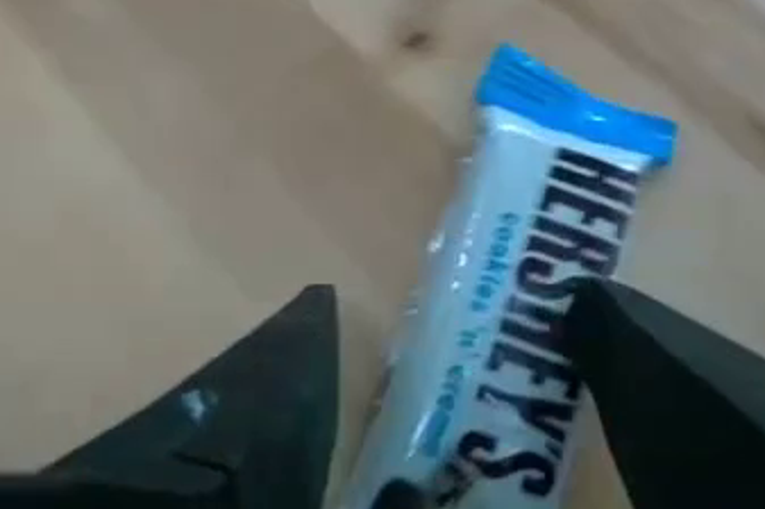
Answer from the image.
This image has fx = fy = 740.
measured fingertip distance to the blue-and-white packet @ (543, 248)	0.015 m
